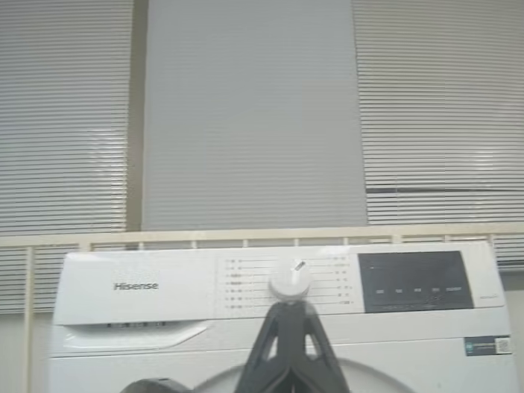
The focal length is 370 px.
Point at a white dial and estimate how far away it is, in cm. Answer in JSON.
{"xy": [290, 281], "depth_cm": 44.0}
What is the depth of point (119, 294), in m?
0.42
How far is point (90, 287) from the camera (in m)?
0.42
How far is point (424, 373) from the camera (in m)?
0.44
